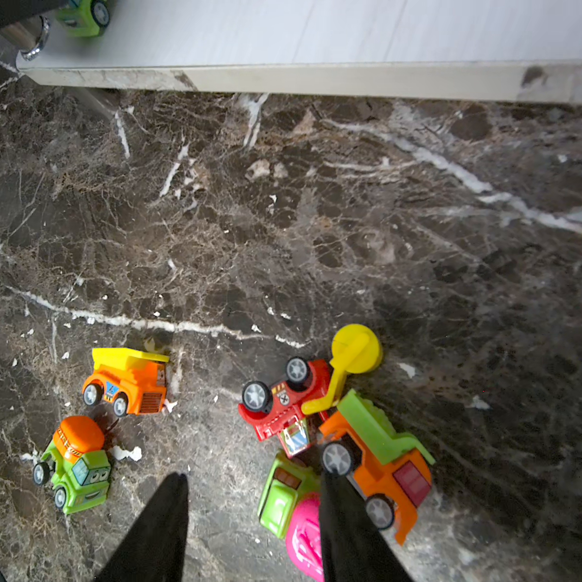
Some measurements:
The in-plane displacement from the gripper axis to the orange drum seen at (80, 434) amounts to 11 centimetres to the left and 8 centimetres down.
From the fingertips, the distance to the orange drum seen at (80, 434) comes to 17 centimetres.
